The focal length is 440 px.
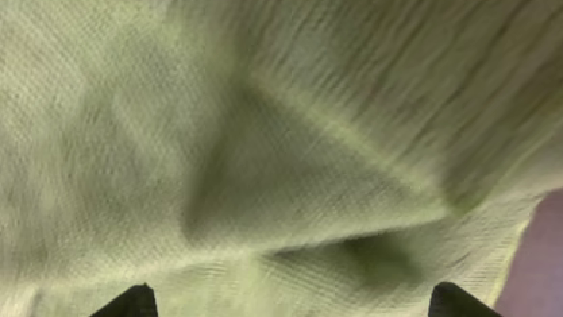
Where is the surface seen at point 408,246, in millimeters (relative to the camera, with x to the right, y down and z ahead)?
(45, 31, 154)

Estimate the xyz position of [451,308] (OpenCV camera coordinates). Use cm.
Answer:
(3.2, 2.9, 8.3)

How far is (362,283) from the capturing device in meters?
0.15

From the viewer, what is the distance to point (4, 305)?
5.58 inches

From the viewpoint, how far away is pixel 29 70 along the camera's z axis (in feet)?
0.37

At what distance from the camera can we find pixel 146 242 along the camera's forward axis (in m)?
0.13

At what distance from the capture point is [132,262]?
0.13m

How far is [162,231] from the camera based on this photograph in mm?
132

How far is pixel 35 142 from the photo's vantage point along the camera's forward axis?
0.12 metres

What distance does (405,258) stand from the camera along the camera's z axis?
155mm

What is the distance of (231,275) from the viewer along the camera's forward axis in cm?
15.2

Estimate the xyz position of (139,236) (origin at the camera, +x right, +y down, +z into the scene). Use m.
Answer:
(-0.042, 0.023, 0.132)
